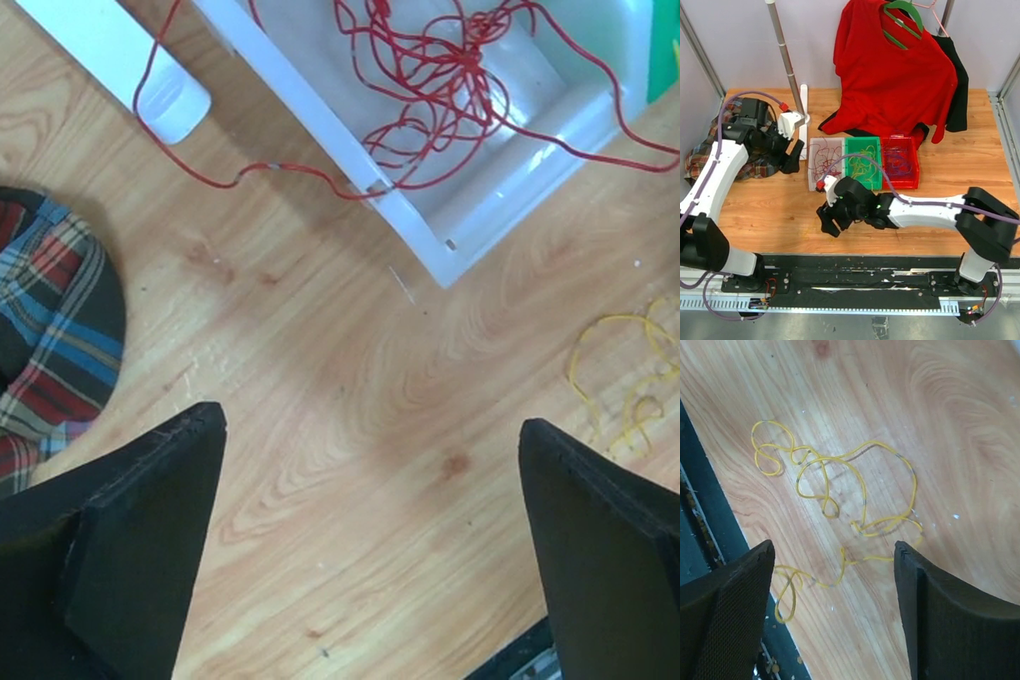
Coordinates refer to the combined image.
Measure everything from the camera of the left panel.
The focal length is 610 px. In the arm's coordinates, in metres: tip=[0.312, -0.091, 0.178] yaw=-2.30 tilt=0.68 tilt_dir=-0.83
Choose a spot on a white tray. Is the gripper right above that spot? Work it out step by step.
White tray: pixel (426, 238)
Where the gripper would land: (349, 318)
Offset right in the image ≈ 0.029 m
Offset up in the image ≈ 0.042 m
Image right, in the arm's axes = (cos(yaw), sin(yaw)) = (cos(-2.30), sin(-2.30)) = (-0.666, -0.746)
Image up, in the arm's axes = (-sin(yaw), cos(yaw)) = (0.746, -0.666)
Move = offset right · image right + offset up · image up = 0.029 · (-0.666, -0.746) + 0.042 · (0.746, -0.666) = (0.012, -0.050) m
Goal = tip + move = (0.312, -0.091) + (0.012, -0.050) = (0.324, -0.141) m
Length of the move = √(0.012² + (-0.050)²) = 0.051 m
Lined up (within 0.02 m)? 0.051 ≥ 0.02, so no
